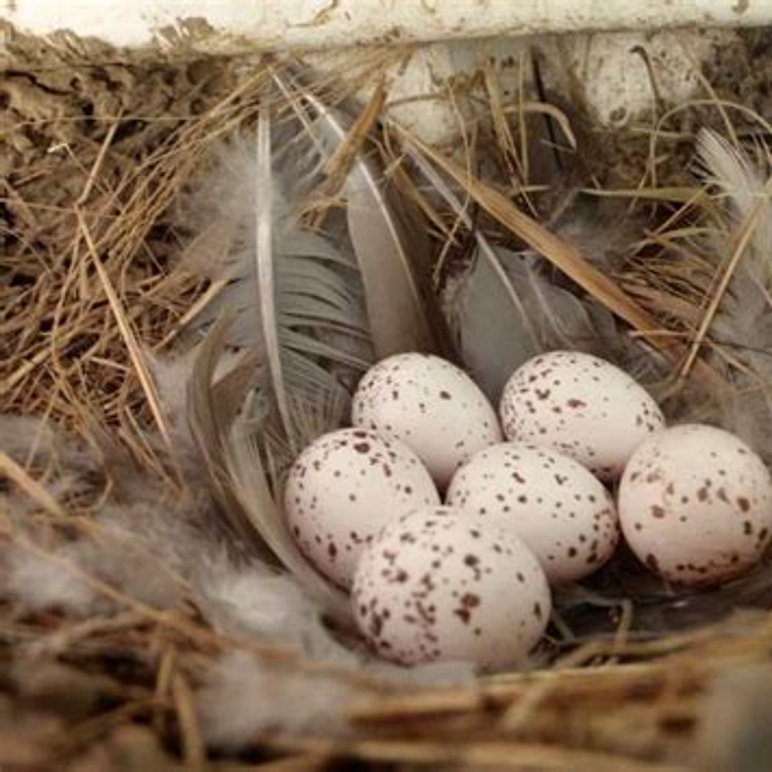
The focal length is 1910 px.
What distance is the dry grass blade at [757, 209] from the camera at? A rough figure will do. Write numbers in words.

One hundred eighty-three millimetres

What distance separates the feather quill at [275, 346] from the camera? A rough figure will do. Write numbers in words.

One hundred eighty millimetres

I want to know how far the dry grass blade at [757, 209] is from the clutch of eggs at [512, 501]. A rough figure will do. Write numbers in words.

Forty millimetres

